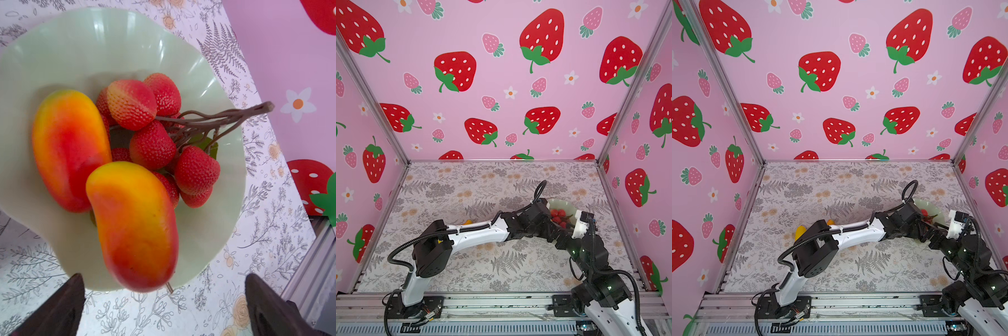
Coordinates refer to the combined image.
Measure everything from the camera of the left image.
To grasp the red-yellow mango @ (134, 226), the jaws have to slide left.
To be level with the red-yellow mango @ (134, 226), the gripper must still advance 1.9 cm.
